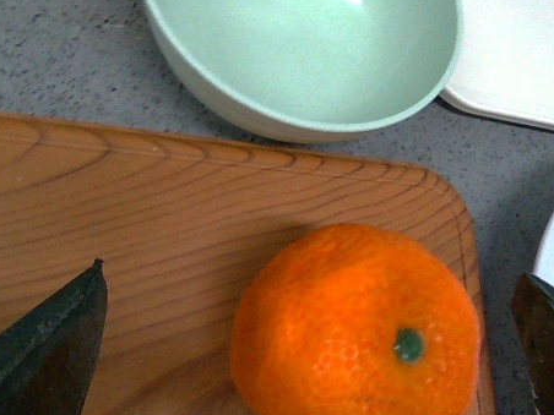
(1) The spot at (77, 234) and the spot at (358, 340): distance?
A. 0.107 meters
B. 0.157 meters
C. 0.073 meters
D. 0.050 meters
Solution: A
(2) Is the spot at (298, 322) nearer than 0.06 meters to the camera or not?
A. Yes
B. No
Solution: B
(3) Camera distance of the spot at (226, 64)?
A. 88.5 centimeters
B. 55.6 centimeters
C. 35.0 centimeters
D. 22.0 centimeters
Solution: D
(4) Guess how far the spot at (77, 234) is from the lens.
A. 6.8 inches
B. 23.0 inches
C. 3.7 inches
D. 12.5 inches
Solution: A
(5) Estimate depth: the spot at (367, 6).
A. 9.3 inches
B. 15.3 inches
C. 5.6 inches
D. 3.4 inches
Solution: A
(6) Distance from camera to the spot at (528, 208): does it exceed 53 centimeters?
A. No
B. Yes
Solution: A
